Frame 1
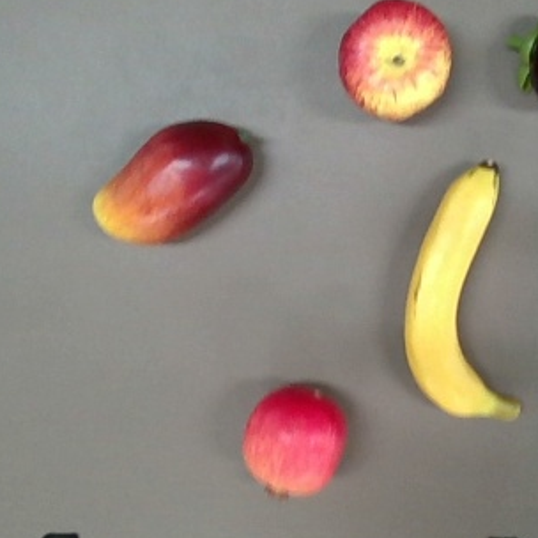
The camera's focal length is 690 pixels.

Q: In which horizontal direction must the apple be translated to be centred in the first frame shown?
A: Left.
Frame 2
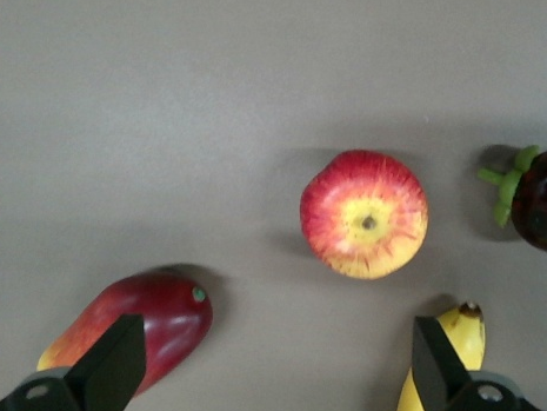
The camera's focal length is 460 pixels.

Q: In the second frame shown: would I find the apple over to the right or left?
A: Right.
